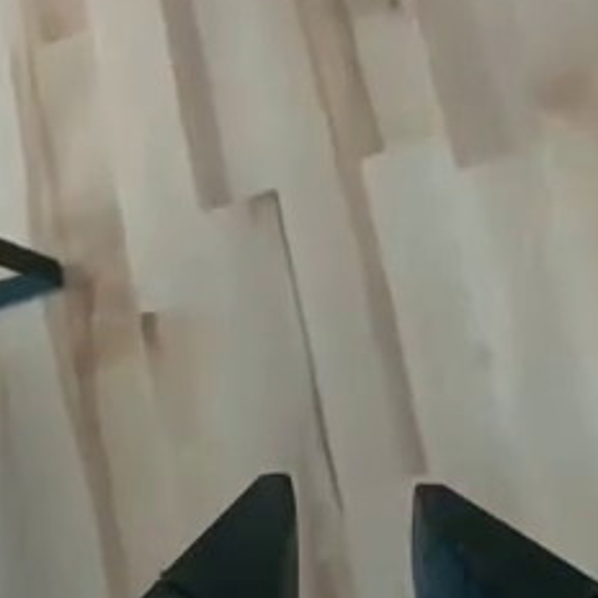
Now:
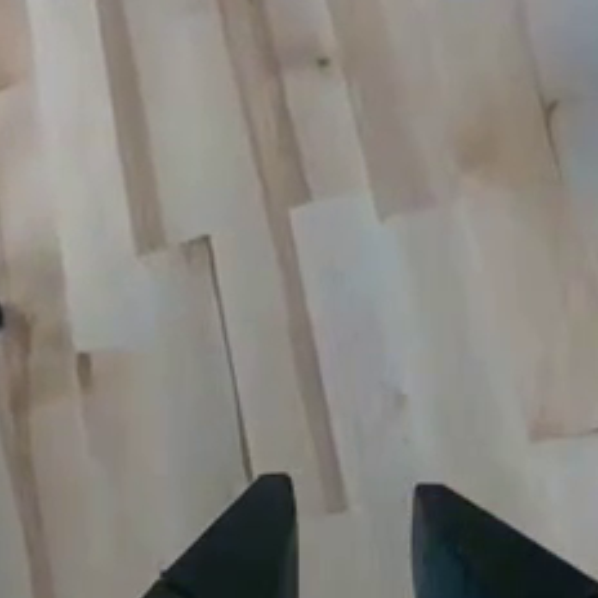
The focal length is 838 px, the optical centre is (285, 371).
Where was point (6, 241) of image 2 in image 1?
[64, 197]
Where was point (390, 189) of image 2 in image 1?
[468, 136]
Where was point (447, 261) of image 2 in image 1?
[530, 211]
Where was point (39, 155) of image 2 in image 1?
[96, 109]
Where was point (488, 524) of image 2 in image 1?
on the gripper
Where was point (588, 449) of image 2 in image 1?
out of view
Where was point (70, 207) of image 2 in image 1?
[130, 162]
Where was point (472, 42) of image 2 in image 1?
out of view
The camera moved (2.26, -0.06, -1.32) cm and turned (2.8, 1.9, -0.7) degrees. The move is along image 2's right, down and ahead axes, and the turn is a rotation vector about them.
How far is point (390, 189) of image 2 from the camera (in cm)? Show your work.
Match in image 1: (468, 136)
Lens distortion: small
With the camera's turn undone = (468, 136) rotated by (-2.8, -1.9, 0.7) degrees = (440, 183)
Disparity in x = 440 - 390 = 50 px
Pixels from centre = 440 - 285 = 155 px
Depth = (focal length × move right - pixels from centre × move ahead) / disparity = (838 × 2.26 - 155 × (-1.32)) / 50 = (1893.88 - (-204.6)) / 50 = 2098.48 / 50 = 42.0 cm
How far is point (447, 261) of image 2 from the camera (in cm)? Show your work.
Match in image 1: (530, 211)
Lens distortion: small
With the camera's turn undone = (530, 211) rotated by (-2.8, -1.9, 0.7) degrees = (500, 257)
Disparity in x = 500 - 447 = 53 px
Pixels from centre = 500 - 285 = 215 px
Depth = (focal length × move right - pixels from centre × move ahead) / disparity = (838 × 2.26 - 215 × (-1.32)) / 53 = (1893.88 - (-283.8)) / 53 = 2177.68 / 53 = 41.1 cm
